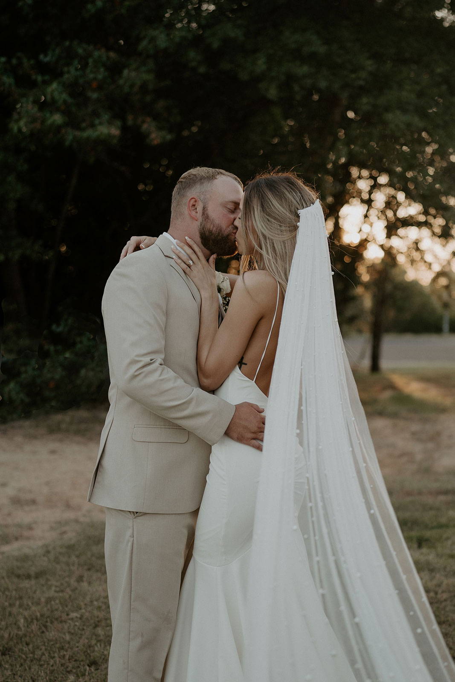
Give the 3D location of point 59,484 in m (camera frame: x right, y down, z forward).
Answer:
(-2.06, 1.76, 7.64)

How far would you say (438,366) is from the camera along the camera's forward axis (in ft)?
79.9

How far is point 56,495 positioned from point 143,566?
528cm

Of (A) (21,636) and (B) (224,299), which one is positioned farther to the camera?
(A) (21,636)

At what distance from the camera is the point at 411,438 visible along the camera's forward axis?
10.7 metres

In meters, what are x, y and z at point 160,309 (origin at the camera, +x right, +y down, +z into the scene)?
(-0.25, -0.12, 2.29)

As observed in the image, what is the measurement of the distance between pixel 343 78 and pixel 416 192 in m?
2.39

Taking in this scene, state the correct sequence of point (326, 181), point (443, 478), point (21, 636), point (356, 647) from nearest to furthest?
point (356, 647), point (21, 636), point (443, 478), point (326, 181)

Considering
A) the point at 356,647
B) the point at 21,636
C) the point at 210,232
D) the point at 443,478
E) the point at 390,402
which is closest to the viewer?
the point at 356,647

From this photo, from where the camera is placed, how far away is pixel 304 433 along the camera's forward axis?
89.5 inches

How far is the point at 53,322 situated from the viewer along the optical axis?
1088cm

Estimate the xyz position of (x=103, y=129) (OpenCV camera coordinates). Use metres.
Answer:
(-1.57, -2.68, 7.93)

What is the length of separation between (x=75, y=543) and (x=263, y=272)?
12.9ft

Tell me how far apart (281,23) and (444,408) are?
8781 millimetres

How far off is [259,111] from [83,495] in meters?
6.56

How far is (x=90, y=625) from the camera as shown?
153 inches

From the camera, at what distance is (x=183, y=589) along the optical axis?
2.40m

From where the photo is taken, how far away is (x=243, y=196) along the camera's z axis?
8.26 feet

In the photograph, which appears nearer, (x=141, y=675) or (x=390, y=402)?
(x=141, y=675)

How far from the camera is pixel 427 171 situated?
9.59 meters

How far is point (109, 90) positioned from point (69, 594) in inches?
256

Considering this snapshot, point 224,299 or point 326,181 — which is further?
point 326,181

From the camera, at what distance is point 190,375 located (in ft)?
7.96
